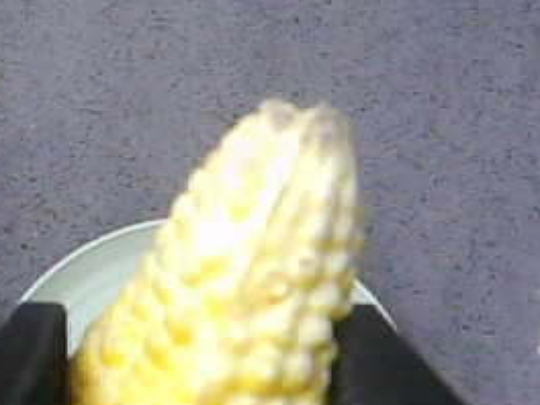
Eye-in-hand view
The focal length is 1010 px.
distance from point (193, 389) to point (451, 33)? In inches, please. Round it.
about 22 in

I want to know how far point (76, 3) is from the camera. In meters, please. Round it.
about 0.64 m

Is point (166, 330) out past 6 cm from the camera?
yep

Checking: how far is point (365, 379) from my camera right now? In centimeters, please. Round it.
about 10 cm

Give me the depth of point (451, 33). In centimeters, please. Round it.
about 65 cm

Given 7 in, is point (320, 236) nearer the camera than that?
yep

